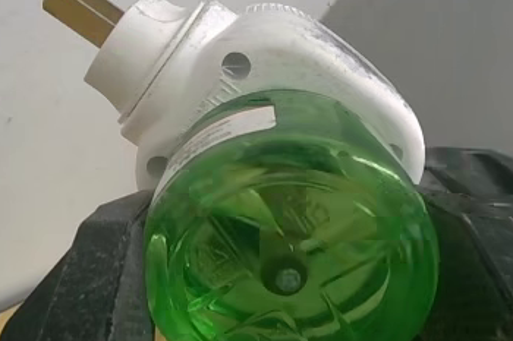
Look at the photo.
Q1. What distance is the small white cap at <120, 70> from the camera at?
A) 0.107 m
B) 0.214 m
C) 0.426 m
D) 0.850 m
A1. A

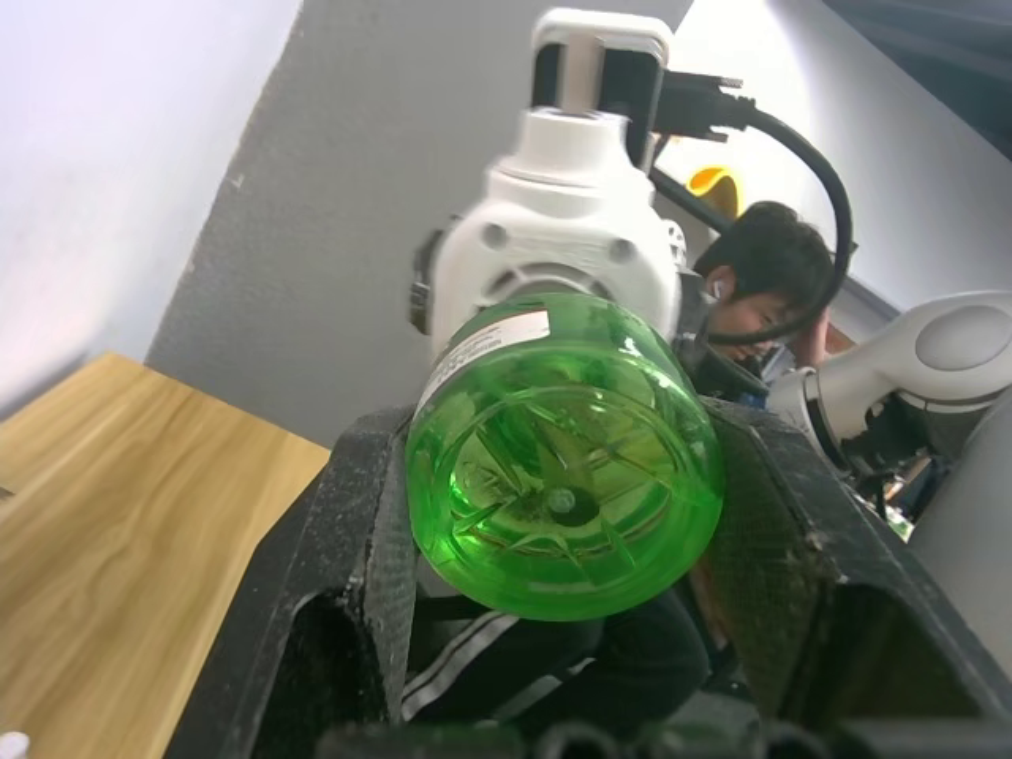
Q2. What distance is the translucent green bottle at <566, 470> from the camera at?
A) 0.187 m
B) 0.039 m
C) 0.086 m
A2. C

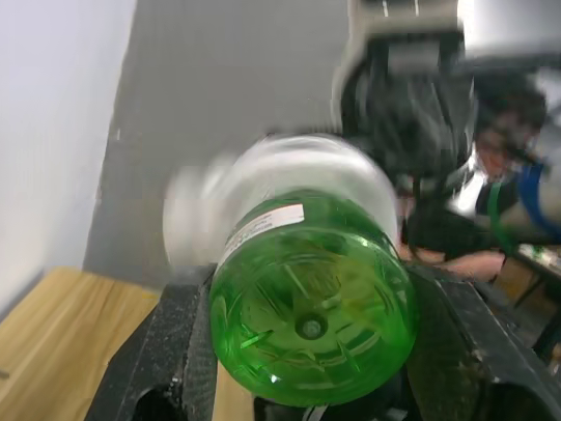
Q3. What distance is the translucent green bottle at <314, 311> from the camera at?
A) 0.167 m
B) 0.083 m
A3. B

